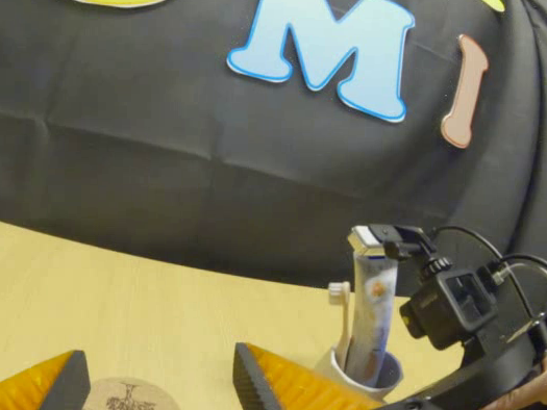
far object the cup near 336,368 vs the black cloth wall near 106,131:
black cloth wall
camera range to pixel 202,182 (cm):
68.9
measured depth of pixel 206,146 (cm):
67.1
